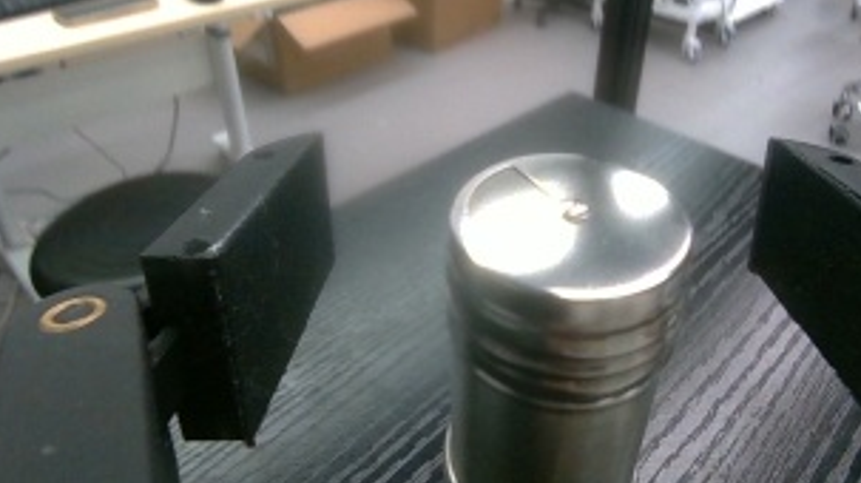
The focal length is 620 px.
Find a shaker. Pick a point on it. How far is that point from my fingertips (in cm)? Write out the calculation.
Where the fingertips would meet: at (533, 196), depth ≈ 11.4 cm
Shaker: at (569, 316), depth ≈ 8.9 cm
Ahead = object depth - fingertip depth = 8.9 - 11.4 = -2.5 cm
Right of the fingertips ≈ 0.3 cm
Down from the fingertips ≈ 1.6 cm
Total distance = sqrt(ahead^2 + right^2 + down^2) = sqrt((-2.5)^2 + 0.3^2 + 1.6^2) = 3.0 cm
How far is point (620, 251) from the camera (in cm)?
9.6
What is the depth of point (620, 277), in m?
0.091
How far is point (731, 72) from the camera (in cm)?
251.8
